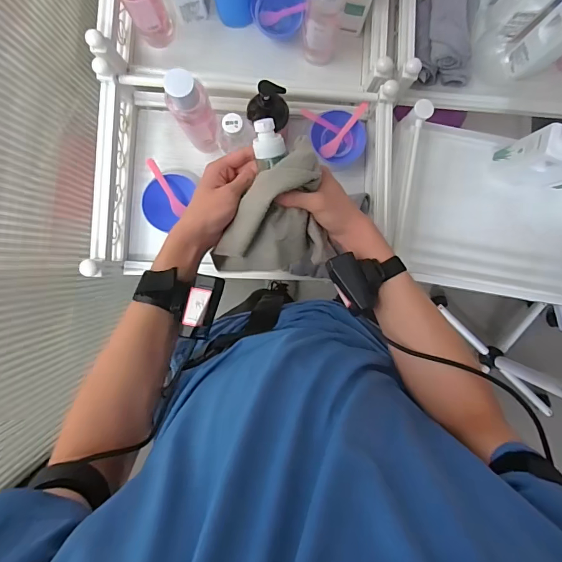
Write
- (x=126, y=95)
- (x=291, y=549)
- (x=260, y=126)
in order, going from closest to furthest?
(x=291, y=549), (x=260, y=126), (x=126, y=95)

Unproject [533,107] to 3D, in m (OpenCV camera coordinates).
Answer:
(0.552, -0.380, 0.777)

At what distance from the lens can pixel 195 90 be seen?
55.3 centimetres

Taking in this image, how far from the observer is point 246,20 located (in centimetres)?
68.0

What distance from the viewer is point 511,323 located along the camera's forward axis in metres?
1.407

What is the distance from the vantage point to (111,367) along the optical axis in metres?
0.408

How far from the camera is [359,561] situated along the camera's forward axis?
0.217 meters

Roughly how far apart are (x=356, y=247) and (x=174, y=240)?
208mm

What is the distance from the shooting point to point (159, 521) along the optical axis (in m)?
0.255

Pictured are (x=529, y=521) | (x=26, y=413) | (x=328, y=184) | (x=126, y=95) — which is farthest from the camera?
(x=126, y=95)

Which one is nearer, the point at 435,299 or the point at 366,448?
the point at 366,448

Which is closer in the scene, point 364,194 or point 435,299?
point 364,194

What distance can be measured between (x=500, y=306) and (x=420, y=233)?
2.950 ft

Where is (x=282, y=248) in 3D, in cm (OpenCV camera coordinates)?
(0.4, -4.2, 47.4)

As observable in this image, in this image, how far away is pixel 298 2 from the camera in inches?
25.95

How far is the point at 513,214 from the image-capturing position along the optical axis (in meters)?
0.725

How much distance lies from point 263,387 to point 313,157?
249mm

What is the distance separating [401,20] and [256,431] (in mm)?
700

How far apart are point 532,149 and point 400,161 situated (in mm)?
218

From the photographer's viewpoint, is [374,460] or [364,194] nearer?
[374,460]

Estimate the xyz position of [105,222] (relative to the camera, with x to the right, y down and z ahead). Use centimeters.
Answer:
(-28.2, -10.2, 65.5)

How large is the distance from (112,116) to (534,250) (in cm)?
81.8

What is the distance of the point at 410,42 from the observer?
2.040 ft
